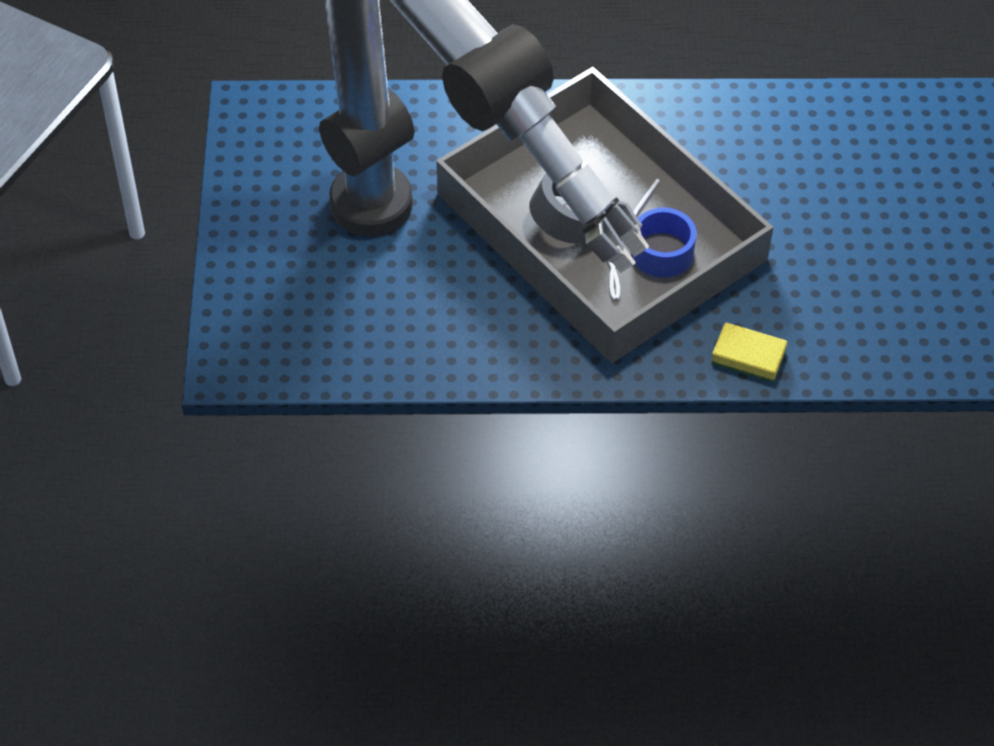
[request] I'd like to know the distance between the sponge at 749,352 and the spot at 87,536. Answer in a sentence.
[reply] I'd say 1.23 m.
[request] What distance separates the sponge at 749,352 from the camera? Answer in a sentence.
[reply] It's roughly 3.03 m from the lens.
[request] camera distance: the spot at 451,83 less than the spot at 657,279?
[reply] Yes
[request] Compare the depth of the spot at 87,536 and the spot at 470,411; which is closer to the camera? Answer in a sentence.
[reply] The spot at 470,411 is the nearer one.
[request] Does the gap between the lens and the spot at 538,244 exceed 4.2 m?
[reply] No
